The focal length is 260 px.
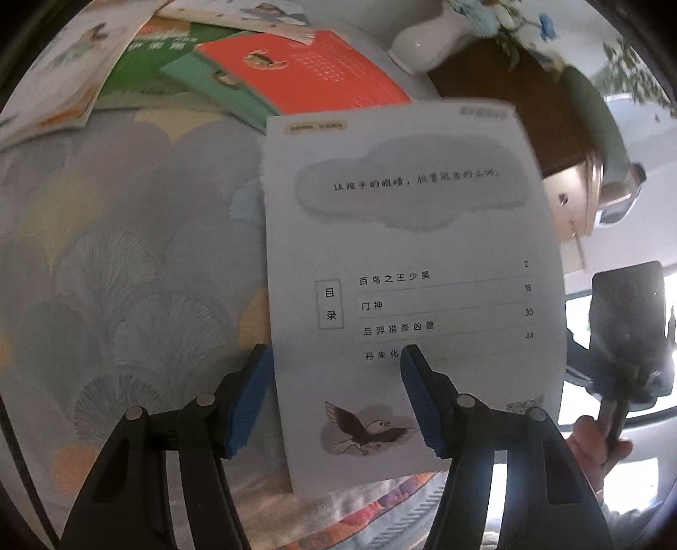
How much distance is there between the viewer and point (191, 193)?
4.25 inches

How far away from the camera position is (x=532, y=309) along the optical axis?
10.4cm

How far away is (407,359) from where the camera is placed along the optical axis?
0.326ft

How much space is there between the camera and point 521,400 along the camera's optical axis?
0.325 feet

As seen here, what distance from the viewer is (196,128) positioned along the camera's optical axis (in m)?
0.112

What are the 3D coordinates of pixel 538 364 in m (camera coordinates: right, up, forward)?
(0.106, -0.043, 0.101)

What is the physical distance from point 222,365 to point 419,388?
8.1cm

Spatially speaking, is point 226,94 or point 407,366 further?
point 226,94

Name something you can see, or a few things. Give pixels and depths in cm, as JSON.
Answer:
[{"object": "red book", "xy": [304, 72], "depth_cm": 16.0}, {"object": "white booklet", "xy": [405, 271], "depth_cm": 11.5}]

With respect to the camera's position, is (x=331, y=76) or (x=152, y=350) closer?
(x=152, y=350)

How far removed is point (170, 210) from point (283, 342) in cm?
8.2

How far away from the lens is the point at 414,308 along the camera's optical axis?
0.112 meters

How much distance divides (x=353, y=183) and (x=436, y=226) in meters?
0.046

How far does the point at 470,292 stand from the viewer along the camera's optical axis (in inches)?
4.32

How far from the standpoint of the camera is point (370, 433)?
0.107 m

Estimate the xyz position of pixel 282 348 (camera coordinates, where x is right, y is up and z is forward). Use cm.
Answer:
(-2.4, -3.0, 11.3)

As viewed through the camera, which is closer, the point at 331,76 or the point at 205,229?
the point at 205,229
